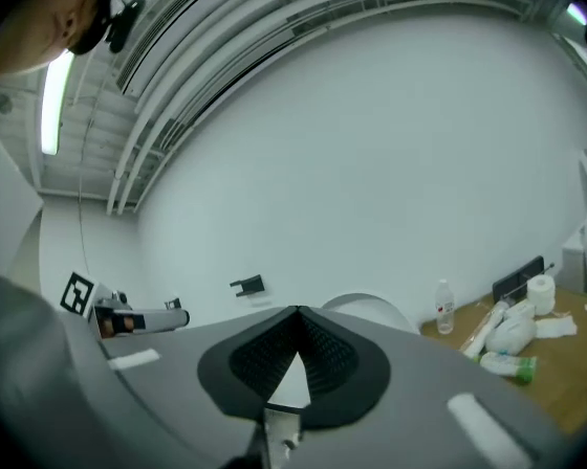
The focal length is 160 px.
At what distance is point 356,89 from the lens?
616 millimetres

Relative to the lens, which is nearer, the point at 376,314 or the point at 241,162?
the point at 376,314

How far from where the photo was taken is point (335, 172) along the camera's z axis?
0.683 meters

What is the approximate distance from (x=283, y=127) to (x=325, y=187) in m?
0.464

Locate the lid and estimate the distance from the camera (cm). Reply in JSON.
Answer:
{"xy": [369, 308], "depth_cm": 41.3}

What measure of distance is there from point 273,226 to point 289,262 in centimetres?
20.7

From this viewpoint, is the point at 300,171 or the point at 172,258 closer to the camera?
the point at 300,171

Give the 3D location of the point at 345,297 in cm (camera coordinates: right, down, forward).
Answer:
(15.7, 19.5, 45.0)

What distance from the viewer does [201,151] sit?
1.152 m

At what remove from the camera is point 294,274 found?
78.3 centimetres

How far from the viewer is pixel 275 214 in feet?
2.709

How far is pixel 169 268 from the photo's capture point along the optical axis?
1405mm

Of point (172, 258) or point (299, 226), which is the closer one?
point (299, 226)

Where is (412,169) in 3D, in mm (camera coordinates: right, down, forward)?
(500, -277, 535)

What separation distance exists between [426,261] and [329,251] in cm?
41.8

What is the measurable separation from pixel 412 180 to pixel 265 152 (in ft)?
2.546

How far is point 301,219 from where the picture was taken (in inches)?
29.99

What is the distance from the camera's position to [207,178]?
109.7cm
